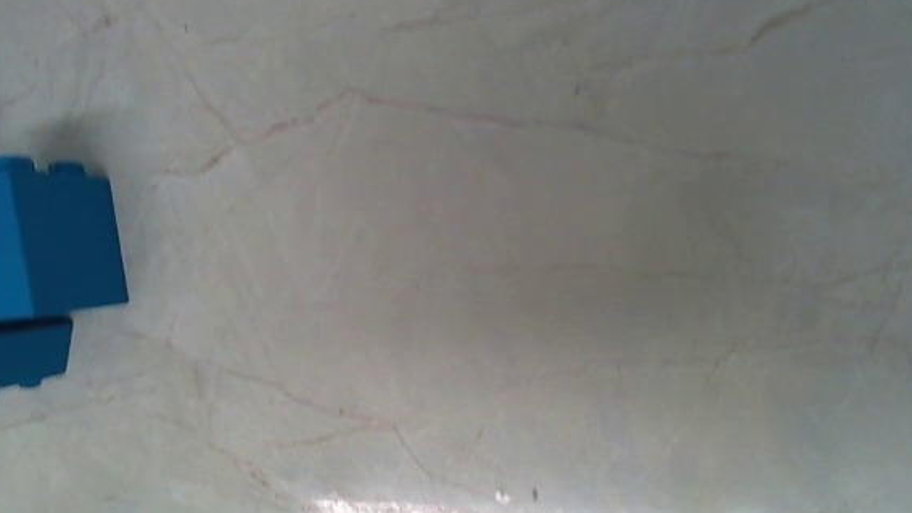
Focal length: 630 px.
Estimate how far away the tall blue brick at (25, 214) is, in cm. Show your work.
True size ≈ 4.3 cm
Edges: (16, 158), (42, 316)
Apparent size = sqrt((42 - 16)^2 + (316 - 158)^2) = 160 px
Distance from the camera = focal length * true size / apparent size = 630 * 4.3 / 160 = 16.9 cm
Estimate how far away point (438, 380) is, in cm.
16.1
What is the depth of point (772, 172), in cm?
12.6
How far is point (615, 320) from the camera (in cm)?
14.2
